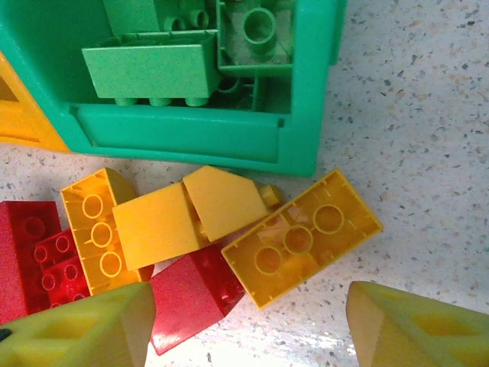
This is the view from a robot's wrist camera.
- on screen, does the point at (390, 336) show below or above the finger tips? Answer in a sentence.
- The point at (390, 336) appears below the finger tips in the image.
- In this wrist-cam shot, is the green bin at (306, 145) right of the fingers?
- yep
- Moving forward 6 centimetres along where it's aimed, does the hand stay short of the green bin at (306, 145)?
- nope
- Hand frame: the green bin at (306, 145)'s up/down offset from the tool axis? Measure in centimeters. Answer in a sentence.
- The up/down offset of the green bin at (306, 145) from the tool axis, in the gripper's own frame, is 3.5 centimetres up.
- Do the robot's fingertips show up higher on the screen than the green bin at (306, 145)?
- Nope.
